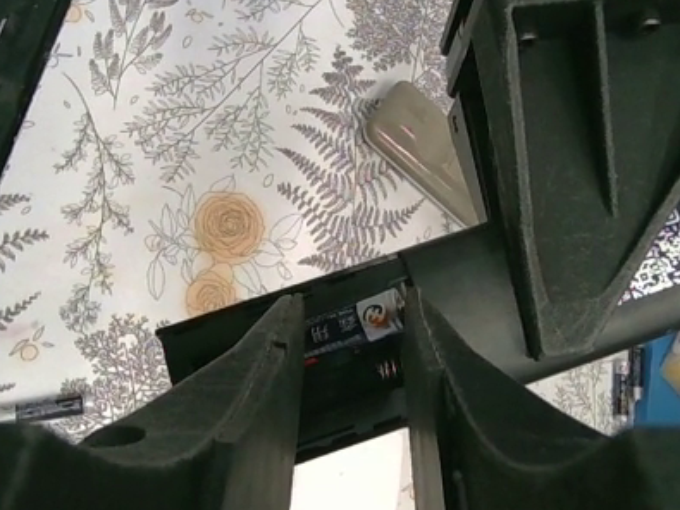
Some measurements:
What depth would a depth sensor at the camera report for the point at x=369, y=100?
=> 42.4 centimeters
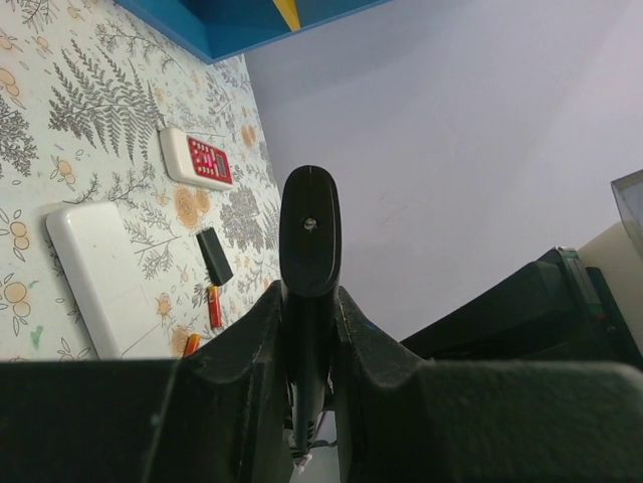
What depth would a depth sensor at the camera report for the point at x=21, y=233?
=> 22.3 centimeters
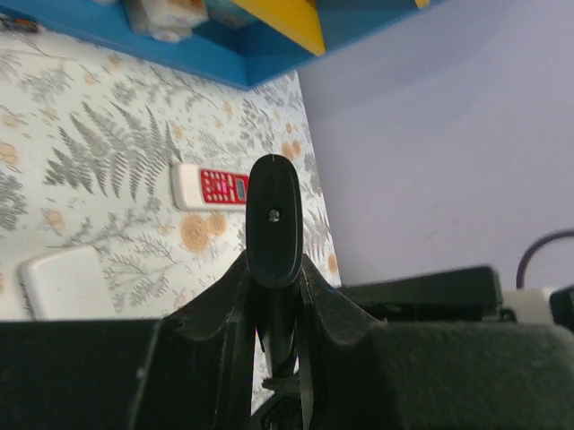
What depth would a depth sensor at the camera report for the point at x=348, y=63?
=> 72.1 centimeters
